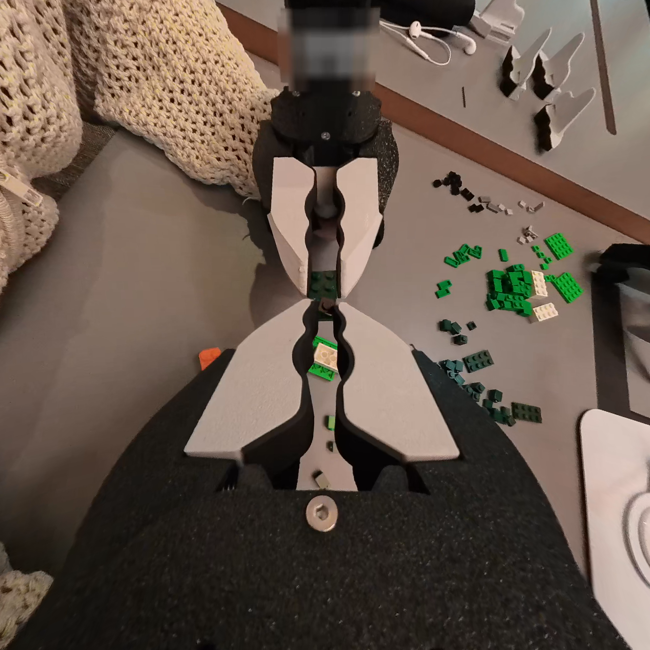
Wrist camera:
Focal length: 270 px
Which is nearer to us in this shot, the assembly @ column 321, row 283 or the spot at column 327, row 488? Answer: The assembly @ column 321, row 283.
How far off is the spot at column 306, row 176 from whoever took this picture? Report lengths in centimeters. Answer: 17.1 centimeters.
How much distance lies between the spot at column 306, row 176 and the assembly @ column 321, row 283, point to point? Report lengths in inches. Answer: 2.7 inches.
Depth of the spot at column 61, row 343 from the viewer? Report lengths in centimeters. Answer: 20.1 centimeters.
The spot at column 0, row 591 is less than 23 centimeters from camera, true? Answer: Yes.
